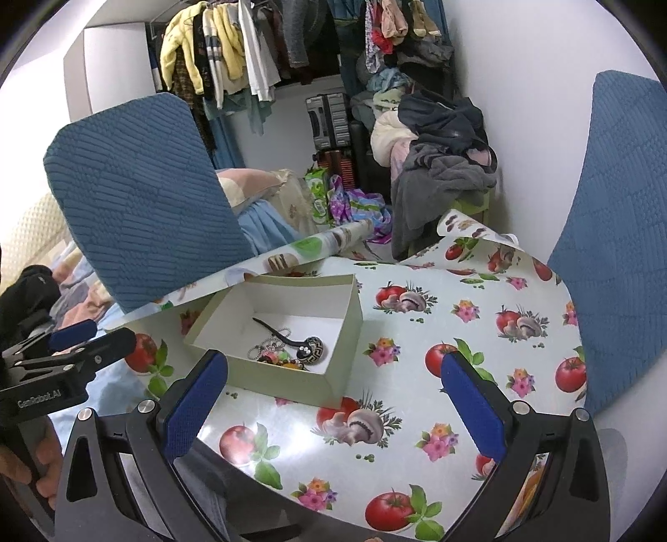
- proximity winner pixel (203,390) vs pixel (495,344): Pixel (203,390)
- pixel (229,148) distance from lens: 217.5 centimetres
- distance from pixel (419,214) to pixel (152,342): 83.7 centimetres
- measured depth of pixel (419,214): 82.5 centimetres
